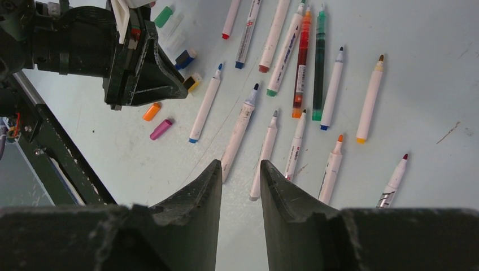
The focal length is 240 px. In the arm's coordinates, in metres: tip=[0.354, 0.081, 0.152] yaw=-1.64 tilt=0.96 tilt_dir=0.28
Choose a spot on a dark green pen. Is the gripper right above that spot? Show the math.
Dark green pen: pixel (321, 17)
Going straight down, the gripper lands at: (295, 151)
Gap right in the image ≈ 0.030 m
Gap up in the image ≈ 0.142 m
Image right, in the arm's axes = (cos(yaw), sin(yaw)) = (cos(-1.64), sin(-1.64)) = (-0.069, -0.998)
Image up, in the arm's axes = (-sin(yaw), cos(yaw)) = (0.998, -0.069)
Move = gap right × image right + gap up × image up = 0.030 × (-0.069, -0.998) + 0.142 × (0.998, -0.069) = (0.140, -0.040) m
New position = tip + move = (0.354, 0.081) + (0.140, -0.040) = (0.494, 0.041) m
Distance to move = √(0.140² + (-0.040)²) = 0.146 m
Lined up (within 0.02 m)? 0.146 ≥ 0.02, so no
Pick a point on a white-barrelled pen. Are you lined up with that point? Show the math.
White-barrelled pen: pixel (268, 143)
Going straight down, the gripper lands at: (295, 151)
Gap right in the image ≈ -0.031 m
Gap up in the image ≈ 0.008 m
Image right, in the arm's axes = (cos(yaw), sin(yaw)) = (cos(-1.64), sin(-1.64)) = (-0.069, -0.998)
Image up, in the arm's axes = (-sin(yaw), cos(yaw)) = (0.998, -0.069)
Move = gap right × image right + gap up × image up = -0.031 × (-0.069, -0.998) + 0.008 × (0.998, -0.069) = (0.010, 0.030) m
New position = tip + move = (0.354, 0.081) + (0.010, 0.030) = (0.364, 0.111) m
Distance to move = √(0.010² + 0.030²) = 0.032 m
Lined up (within 0.02 m)? 0.032 ≥ 0.02, so no
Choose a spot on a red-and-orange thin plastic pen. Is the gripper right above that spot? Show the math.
Red-and-orange thin plastic pen: pixel (307, 19)
Going straight down, the gripper lands at: (295, 151)
Gap right in the image ≈ 0.015 m
Gap up in the image ≈ 0.142 m
Image right, in the arm's axes = (cos(yaw), sin(yaw)) = (cos(-1.64), sin(-1.64)) = (-0.069, -0.998)
Image up, in the arm's axes = (-sin(yaw), cos(yaw)) = (0.998, -0.069)
Move = gap right × image right + gap up × image up = 0.015 × (-0.069, -0.998) + 0.142 × (0.998, -0.069) = (0.141, -0.025) m
New position = tip + move = (0.354, 0.081) + (0.141, -0.025) = (0.495, 0.056) m
Distance to move = √(0.141² + (-0.025)²) = 0.143 m
Lined up (within 0.02 m)? 0.143 ≥ 0.02, so no
